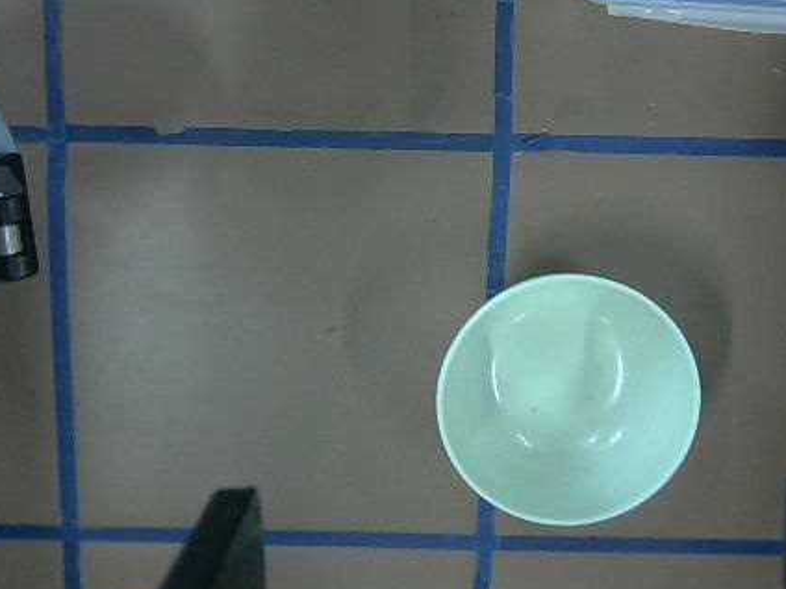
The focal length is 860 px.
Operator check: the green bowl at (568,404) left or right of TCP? Right.
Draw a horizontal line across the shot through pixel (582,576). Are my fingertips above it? Yes.
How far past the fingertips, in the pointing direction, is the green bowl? 0.326m.
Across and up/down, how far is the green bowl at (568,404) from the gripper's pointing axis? 0.052m right, 0.101m down.
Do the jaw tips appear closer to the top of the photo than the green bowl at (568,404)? No.
